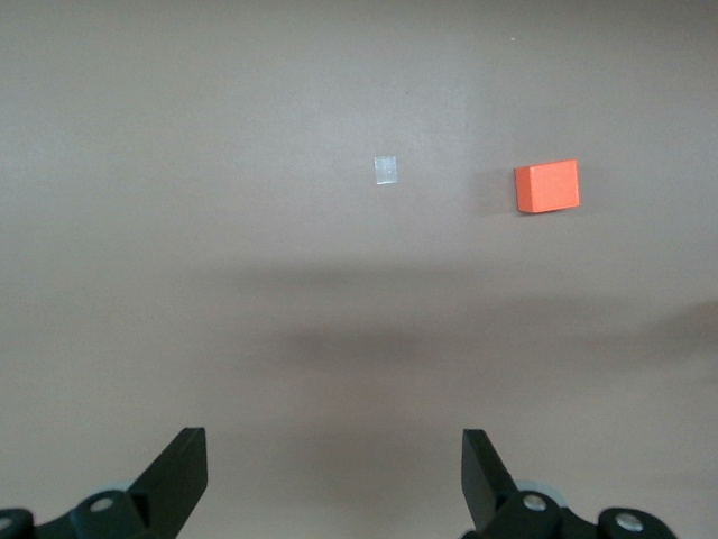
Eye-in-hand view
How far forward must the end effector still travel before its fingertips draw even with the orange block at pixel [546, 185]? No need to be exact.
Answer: 31cm
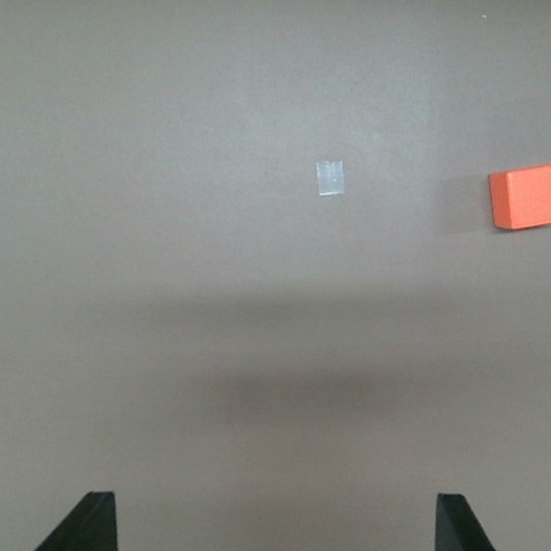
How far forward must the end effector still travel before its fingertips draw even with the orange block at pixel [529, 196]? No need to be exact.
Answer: 31cm
